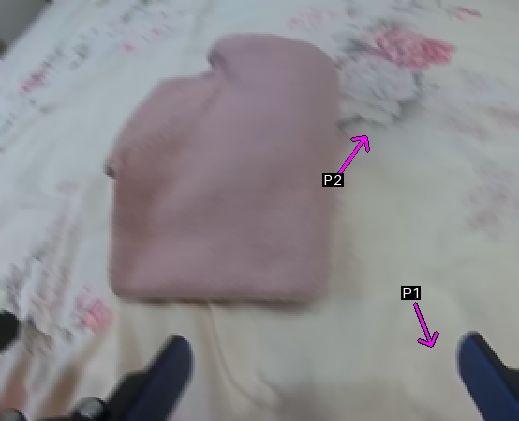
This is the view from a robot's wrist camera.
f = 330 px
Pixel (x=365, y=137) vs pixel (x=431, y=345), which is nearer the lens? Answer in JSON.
{"estimate": "pixel (x=431, y=345)"}

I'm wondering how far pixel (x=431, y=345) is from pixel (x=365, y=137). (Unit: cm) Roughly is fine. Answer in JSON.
{"estimate_cm": 21}

